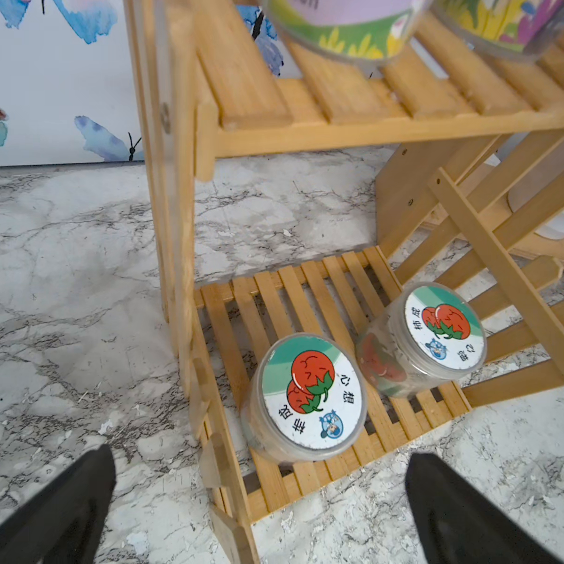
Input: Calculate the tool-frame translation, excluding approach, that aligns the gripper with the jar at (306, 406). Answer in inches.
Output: right 1.3; down 3.2
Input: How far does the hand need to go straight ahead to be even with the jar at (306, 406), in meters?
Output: 0.099
